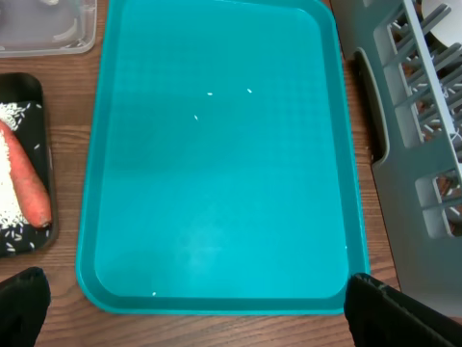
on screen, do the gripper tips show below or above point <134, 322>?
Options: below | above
above
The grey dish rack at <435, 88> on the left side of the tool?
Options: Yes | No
No
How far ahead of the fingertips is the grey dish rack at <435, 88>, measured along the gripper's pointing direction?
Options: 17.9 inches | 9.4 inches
9.4 inches
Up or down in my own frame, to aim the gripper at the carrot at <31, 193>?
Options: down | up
down
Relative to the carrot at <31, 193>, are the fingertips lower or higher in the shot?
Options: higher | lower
lower
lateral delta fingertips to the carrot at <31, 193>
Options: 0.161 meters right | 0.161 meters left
0.161 meters left
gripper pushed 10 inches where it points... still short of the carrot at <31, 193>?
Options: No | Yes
No
